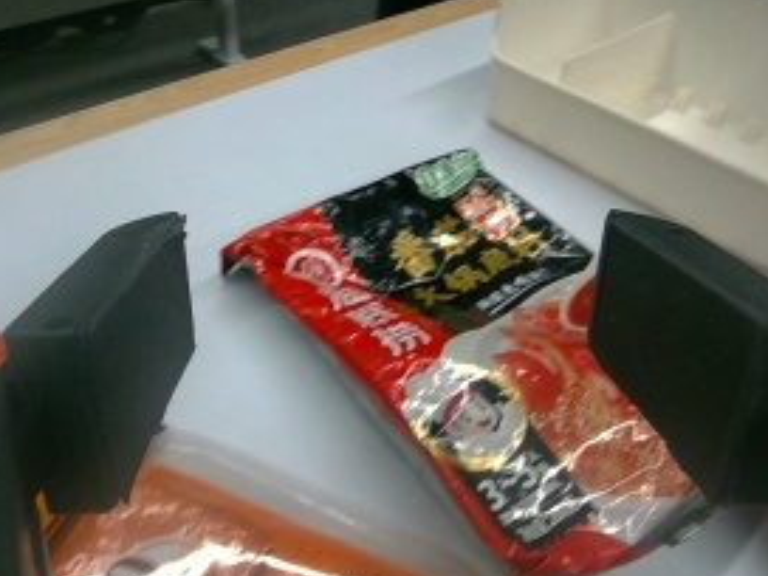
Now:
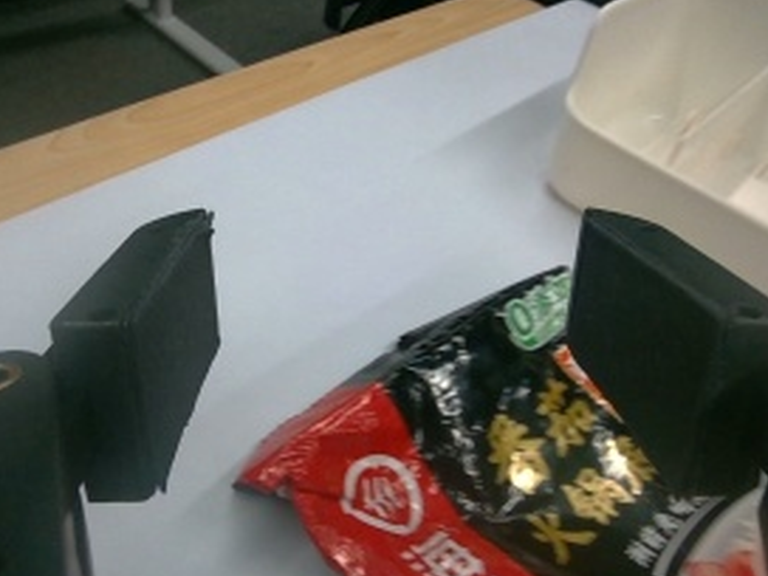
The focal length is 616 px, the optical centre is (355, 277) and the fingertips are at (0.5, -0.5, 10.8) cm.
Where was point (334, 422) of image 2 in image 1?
[283, 223]
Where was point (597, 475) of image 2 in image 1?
[469, 268]
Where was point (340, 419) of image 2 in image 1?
[287, 222]
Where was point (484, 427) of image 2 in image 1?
[390, 238]
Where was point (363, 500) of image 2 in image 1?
[301, 271]
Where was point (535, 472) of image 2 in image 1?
[424, 265]
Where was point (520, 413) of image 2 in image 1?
[419, 231]
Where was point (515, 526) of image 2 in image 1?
[404, 292]
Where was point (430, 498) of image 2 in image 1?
[348, 276]
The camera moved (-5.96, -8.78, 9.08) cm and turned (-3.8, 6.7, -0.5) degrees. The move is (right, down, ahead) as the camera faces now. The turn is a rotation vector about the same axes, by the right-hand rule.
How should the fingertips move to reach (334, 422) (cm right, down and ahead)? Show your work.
Match in image 1: (283, 223)
Lens distortion: small
Corrected for the turn = (283, 223) rotated by (3.8, -6.7, 0.5) degrees = (208, 179)
Disparity in y = 179 - 422 = -243 px
Pixels from centre = 179 - 277 = -98 px
Depth = (focal length · move down - pixels from centre · move ahead) / disparity = (616 · (-8.78) - (-98) · 9.08) / (-243) = (-5408.48 - (-889.84)) / (-243) = -4518.64 / (-243) = 18.6 cm
Right of the camera = (x - centre x) · depth / focal length = (334 - 355) · 18.6 / 616 = -0.6 cm
Down from the camera = (y - centre y) · depth / focal length = (422 - 277) · 18.6 / 616 = 4.4 cm
Offset = (right, down, depth) - fingertips = (-0.6, 4.4, 18.6) - (0.5, -0.5, 10.8) = (-1.1, 4.9, 7.8) cm
Between the fingers? no
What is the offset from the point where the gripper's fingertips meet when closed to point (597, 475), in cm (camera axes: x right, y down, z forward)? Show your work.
Match in image 1: (469, 268)
Lens distortion: small
Corrected for the turn = (469, 268) rotated by (3.8, -6.7, 0.5) degrees = (396, 228)
Disparity in y = 228 - 475 = -247 px
Pixels from centre = 228 - 277 = -49 px
Depth = (focal length · move down - pixels from centre · move ahead) / disparity = (616 · (-8.78) - (-49) · 9.08) / (-247) = (-5408.48 - (-444.92)) / (-247) = -4963.56 / (-247) = 20.1 cm
Right of the camera = (x - centre x) · depth / focal length = (597 - 355) · 20.1 / 616 = 7.9 cm
Down from the camera = (y - centre y) · depth / focal length = (475 - 277) · 20.1 / 616 = 6.5 cm
Offset = (right, down, depth) - fingertips = (7.9, 6.5, 20.1) - (0.5, -0.5, 10.8) = (7.4, 7.0, 9.3) cm
Between the fingers? no
